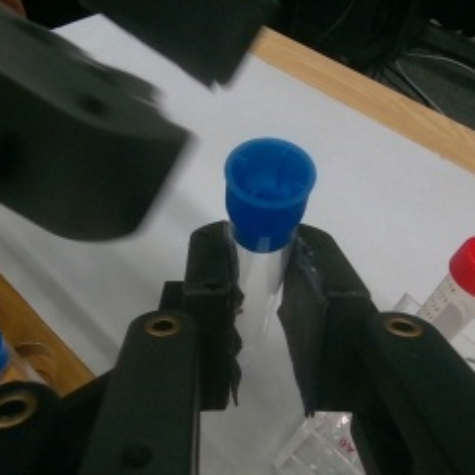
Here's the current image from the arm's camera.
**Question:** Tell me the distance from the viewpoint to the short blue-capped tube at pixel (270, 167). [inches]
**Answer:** approx. 2.7 in

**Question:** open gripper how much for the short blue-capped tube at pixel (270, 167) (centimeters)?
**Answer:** approx. 1.2 cm

